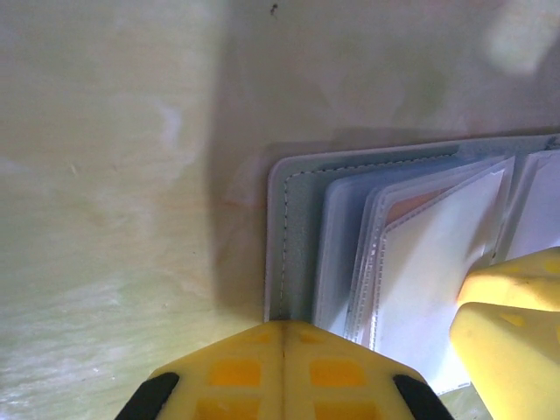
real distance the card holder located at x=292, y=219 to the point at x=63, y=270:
0.047 m
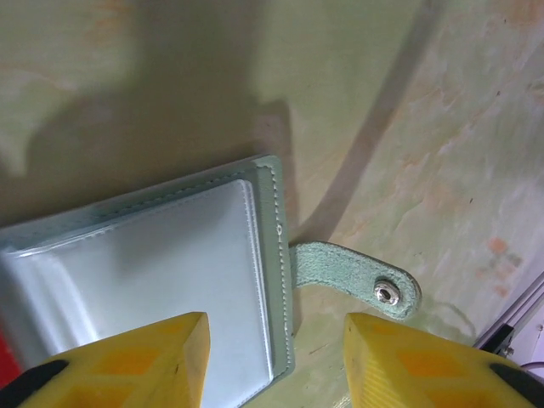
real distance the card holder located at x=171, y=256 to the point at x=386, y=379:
0.063 m
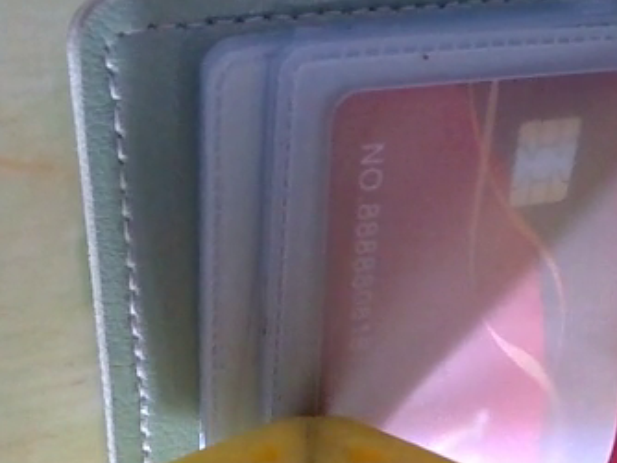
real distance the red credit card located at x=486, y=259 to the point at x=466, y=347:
0.013 m
